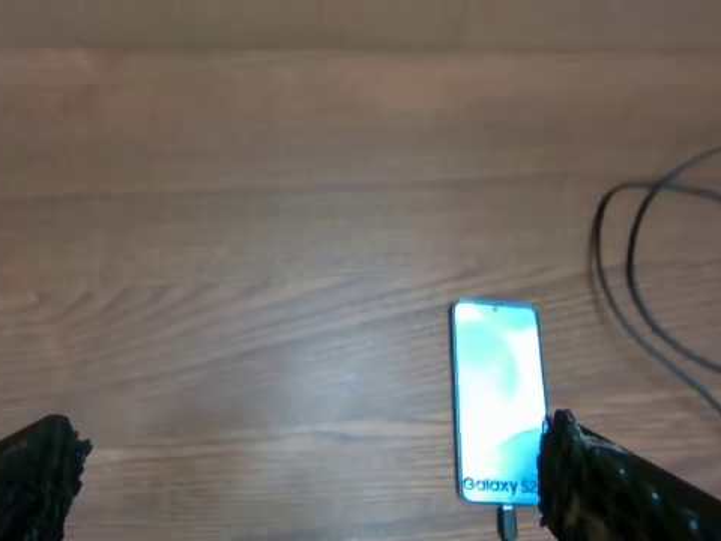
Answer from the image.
The longest visible dimension of the phone is 15.9 centimeters.
The phone sits 40.7 centimeters from the camera.
The real-world width of the phone is close to 7.5 centimeters.
